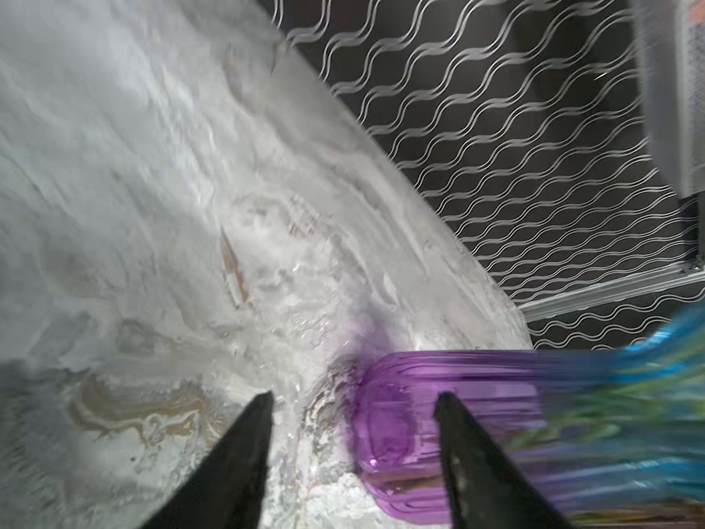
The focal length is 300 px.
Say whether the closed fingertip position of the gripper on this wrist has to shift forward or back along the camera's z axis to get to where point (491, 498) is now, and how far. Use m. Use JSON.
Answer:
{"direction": "back", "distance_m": 0.025}

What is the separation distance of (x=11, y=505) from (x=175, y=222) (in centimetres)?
12.2

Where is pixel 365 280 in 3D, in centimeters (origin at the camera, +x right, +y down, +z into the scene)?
(1.3, 1.4, 30.4)

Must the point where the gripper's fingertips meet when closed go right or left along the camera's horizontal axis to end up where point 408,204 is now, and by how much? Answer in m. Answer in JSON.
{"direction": "right", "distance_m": 0.086}

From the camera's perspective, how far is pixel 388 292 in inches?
13.08

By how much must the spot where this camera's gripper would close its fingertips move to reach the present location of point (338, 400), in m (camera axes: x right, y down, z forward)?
(-0.011, 0.048, 0.129)

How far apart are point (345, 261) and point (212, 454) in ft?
0.715

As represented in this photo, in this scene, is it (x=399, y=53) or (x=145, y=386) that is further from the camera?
(x=399, y=53)

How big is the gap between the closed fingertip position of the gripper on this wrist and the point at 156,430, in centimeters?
10.4

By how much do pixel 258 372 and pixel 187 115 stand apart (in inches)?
6.67

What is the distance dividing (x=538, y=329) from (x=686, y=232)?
379 mm

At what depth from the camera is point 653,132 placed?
1.218 ft

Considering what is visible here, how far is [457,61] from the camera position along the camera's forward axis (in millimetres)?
390

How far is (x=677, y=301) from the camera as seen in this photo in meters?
0.675

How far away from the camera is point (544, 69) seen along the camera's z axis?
1.291ft

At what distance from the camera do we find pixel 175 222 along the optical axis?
0.175m

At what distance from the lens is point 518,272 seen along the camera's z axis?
2.471ft

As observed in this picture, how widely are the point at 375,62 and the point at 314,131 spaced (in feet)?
0.527

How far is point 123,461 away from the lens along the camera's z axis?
130 mm

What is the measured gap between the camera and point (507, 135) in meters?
0.471

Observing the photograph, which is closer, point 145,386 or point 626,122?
point 145,386

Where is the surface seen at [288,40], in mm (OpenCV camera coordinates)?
(-76, -250, 341)

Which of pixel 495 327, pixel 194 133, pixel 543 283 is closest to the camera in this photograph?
pixel 194 133

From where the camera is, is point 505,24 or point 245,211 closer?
point 245,211

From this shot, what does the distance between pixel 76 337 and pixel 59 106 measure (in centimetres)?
11.0

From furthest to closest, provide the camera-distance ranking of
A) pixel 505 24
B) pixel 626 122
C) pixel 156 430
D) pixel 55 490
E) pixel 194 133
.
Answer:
pixel 626 122 → pixel 505 24 → pixel 194 133 → pixel 156 430 → pixel 55 490

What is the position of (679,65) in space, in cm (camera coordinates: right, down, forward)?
(30.0, -17.1, 25.7)
